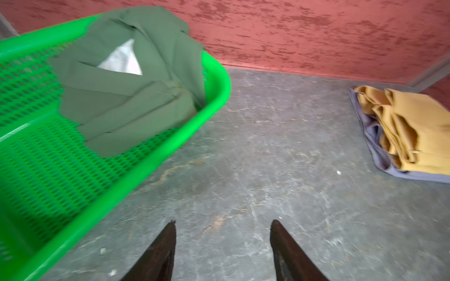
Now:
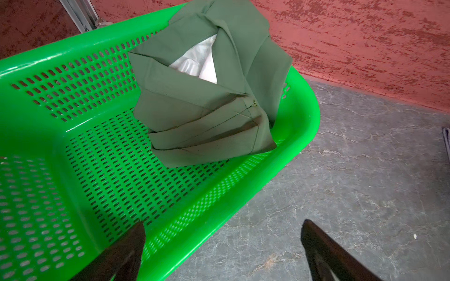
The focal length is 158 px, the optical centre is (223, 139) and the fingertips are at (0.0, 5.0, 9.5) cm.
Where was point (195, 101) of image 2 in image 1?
[120, 92]
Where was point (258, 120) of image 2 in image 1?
[178, 96]
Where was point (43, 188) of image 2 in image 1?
out of view
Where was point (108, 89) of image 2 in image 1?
[32, 98]
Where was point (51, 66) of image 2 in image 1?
out of view
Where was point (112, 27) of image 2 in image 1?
[24, 36]
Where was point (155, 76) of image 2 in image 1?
[77, 74]
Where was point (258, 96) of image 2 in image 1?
[185, 83]
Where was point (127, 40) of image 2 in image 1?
[44, 47]
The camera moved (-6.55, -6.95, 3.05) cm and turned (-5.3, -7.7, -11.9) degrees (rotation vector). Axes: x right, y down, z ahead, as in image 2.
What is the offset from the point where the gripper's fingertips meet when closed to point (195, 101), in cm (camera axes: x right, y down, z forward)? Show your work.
Match in image 1: (120, 92)
Lens distortion: small
With the camera's turn undone = (120, 92) rotated by (5.3, 7.7, 11.9) degrees = (157, 62)
Disparity in y = 62 - 101 = -39 px
Pixels from centre = 62 - 139 = -77 px
Depth = (focal length · move down - pixels from centre · move ahead) / disparity = (158 · (-6.95) - (-77) · 3.05) / (-39) = (-1098.1 - (-234.85)) / (-39) = -863.25 / (-39) = 22.1 cm
Right of the camera ≈ -4.0 cm
Down from the camera ≈ -4.9 cm
From the fingertips = (right, down, depth) - fingertips = (-4.0, -4.9, 22.1) - (0.0, 5.0, 9.5) = (-4.0, -9.9, 12.6) cm
Is that point where the fingertips would close? no
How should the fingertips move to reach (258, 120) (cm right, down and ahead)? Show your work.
Match in image 1: (178, 96)
Lens distortion: small
With the camera's turn undone = (178, 96) rotated by (5.3, 7.7, 11.9) degrees = (210, 75)
Disparity in x = 210 - 258 = -48 px
Pixels from centre = 210 - 223 = -13 px
Depth = (focal length · move right - pixels from centre · move ahead) / disparity = (158 · (-6.55) - (-13) · 3.05) / (-48) = (-1034.9 - (-39.65)) / (-48) = -995.25 / (-48) = 20.7 cm
Right of the camera ≈ 4.6 cm
Down from the camera ≈ -2.3 cm
From the fingertips = (right, down, depth) - fingertips = (4.6, -2.3, 20.7) - (0.0, 5.0, 9.5) = (4.6, -7.3, 11.2) cm
Is that point where the fingertips would close? no
